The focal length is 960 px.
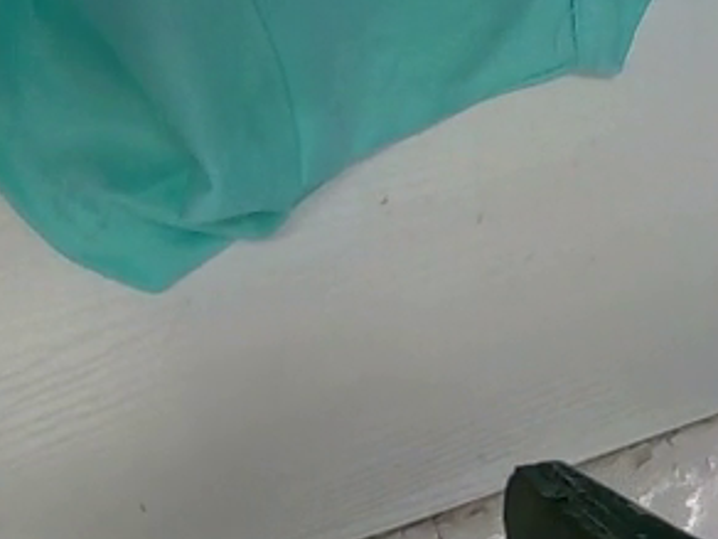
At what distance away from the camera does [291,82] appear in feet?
0.852

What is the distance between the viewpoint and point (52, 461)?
304mm

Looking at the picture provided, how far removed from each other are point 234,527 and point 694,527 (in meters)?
0.196

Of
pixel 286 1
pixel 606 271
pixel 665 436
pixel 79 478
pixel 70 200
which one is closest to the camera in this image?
pixel 286 1

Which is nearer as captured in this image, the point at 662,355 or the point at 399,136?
the point at 399,136

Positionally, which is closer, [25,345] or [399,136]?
[25,345]

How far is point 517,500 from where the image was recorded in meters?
0.147

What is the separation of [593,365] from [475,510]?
0.070 metres

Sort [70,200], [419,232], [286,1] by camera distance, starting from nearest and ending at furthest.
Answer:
1. [286,1]
2. [70,200]
3. [419,232]

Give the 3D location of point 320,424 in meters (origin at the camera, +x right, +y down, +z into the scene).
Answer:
(-0.013, 0.054, 0.334)

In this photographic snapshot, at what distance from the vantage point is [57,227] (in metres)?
0.282

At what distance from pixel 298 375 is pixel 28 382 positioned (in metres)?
0.090

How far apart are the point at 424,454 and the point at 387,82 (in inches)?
5.32

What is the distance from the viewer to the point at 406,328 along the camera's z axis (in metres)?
0.337

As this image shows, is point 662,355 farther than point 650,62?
Yes

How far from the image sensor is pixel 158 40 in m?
0.241

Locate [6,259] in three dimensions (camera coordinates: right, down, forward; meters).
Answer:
(-0.107, -0.003, 0.285)

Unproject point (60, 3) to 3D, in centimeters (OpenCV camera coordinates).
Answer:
(-8.4, -7.4, 26.9)

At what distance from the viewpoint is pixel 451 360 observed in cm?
34.5

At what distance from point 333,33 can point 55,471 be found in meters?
0.163

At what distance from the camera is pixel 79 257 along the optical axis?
0.286 meters

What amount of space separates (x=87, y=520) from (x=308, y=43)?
171 mm

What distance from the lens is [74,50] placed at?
0.904ft
